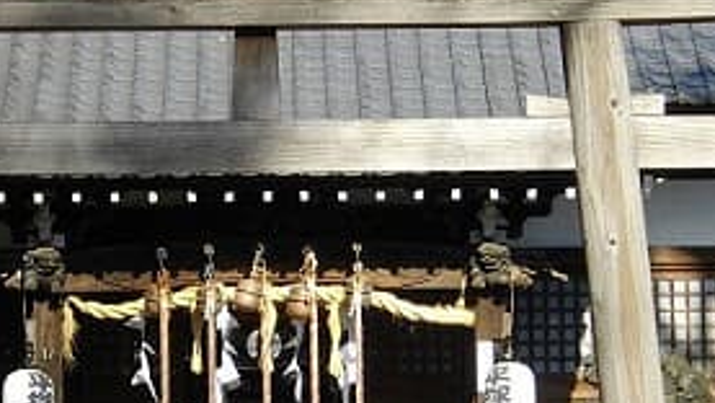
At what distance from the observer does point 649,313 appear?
8474mm

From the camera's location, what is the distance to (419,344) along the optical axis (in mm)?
19014

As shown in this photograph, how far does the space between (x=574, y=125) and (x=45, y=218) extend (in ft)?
28.8

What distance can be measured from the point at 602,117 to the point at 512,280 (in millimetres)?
8287

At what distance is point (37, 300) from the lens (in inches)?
659

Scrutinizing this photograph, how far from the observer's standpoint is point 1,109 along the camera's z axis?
17353 millimetres

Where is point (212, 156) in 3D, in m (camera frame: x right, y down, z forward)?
(-0.62, -0.19, 8.80)

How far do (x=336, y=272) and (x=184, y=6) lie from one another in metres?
8.33

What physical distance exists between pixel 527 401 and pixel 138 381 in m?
3.21

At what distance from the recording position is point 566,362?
18122mm

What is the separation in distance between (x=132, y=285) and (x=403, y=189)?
235cm

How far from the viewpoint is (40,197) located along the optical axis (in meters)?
16.5

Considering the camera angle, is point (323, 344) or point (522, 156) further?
point (323, 344)

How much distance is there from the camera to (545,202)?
17.0m

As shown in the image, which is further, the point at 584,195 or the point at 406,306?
the point at 406,306

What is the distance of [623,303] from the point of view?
8.46 m

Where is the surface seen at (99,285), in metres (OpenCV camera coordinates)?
(-2.11, 0.69, 16.84)

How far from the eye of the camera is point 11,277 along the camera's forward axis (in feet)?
54.8

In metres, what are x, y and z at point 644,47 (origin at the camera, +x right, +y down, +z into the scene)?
(2.55, -1.37, 18.55)

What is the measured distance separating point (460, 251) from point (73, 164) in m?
8.57
